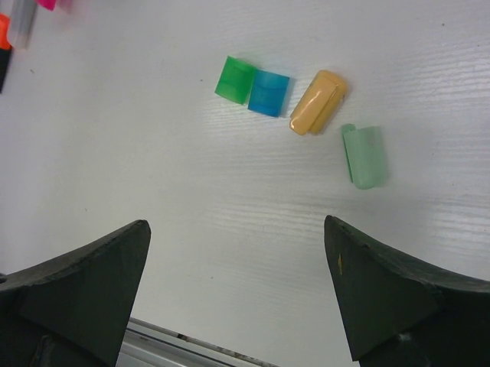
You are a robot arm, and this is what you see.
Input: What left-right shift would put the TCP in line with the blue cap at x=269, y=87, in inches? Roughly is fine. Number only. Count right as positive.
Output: 1
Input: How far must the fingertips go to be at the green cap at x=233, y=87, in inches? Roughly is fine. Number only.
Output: 5
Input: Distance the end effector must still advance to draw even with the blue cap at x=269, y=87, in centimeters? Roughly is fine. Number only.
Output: 12
